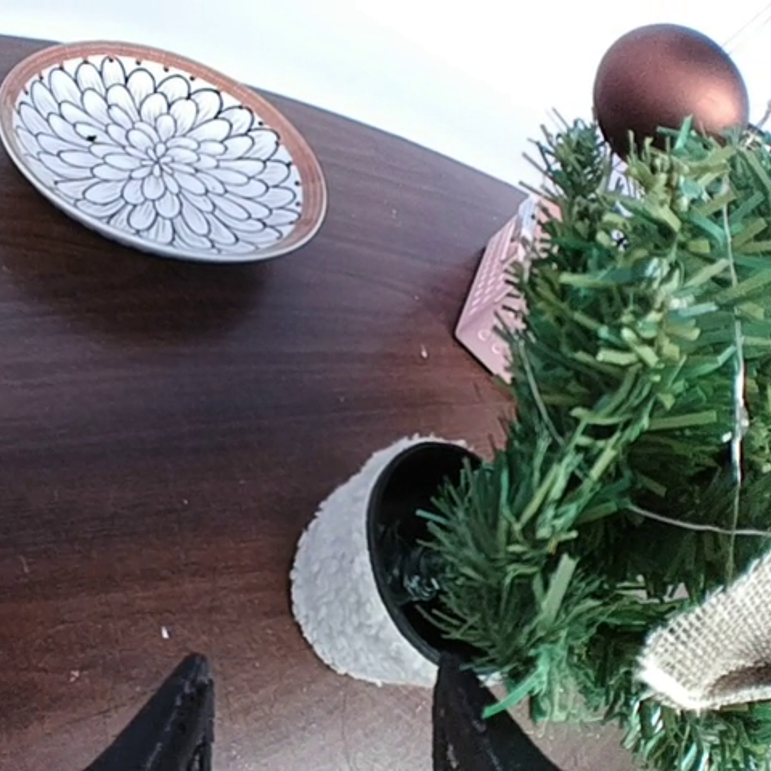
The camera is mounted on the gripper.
(1) If a scanner read this picture from top to bottom, which of the burlap bow or the brown bauble would get scanned last?
Solution: the burlap bow
(2) If you slide a card upward over the picture from the bottom, which of the brown bauble or the burlap bow disappears later?
Solution: the brown bauble
(3) If one arm comes in from the left edge of the photo and another from the right, which arm is nearer to the round plate @ (156,151), right or left?
Solution: left
(4) Moving straight at a fixed speed, which of the brown bauble or the burlap bow would take the camera more seconds to touch?
Solution: the brown bauble
